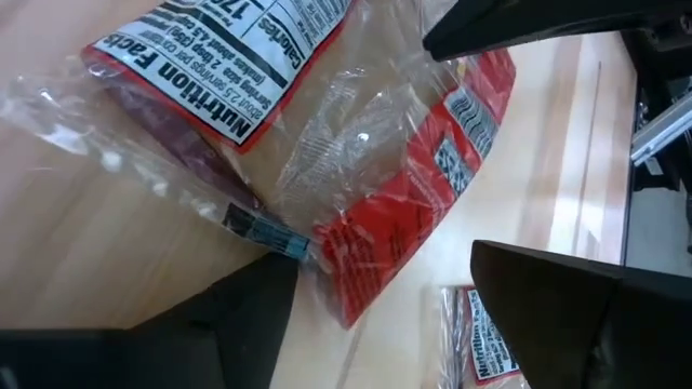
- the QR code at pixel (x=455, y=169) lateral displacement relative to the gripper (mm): right by 27
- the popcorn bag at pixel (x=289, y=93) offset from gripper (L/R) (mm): left by 27
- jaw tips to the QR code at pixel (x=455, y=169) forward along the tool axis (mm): 21
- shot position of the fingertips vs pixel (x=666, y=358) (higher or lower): higher
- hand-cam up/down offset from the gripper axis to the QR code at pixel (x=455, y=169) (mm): up by 23
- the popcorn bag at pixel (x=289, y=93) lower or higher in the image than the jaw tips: higher
